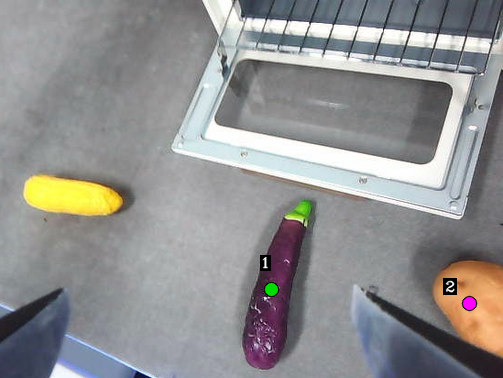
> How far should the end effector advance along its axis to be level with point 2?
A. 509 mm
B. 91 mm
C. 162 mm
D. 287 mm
C
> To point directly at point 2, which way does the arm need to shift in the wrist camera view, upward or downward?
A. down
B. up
A
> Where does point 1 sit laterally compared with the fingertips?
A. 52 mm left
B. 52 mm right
B
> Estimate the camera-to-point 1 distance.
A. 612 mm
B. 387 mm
B
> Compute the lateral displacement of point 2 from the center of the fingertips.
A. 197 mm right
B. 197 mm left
A
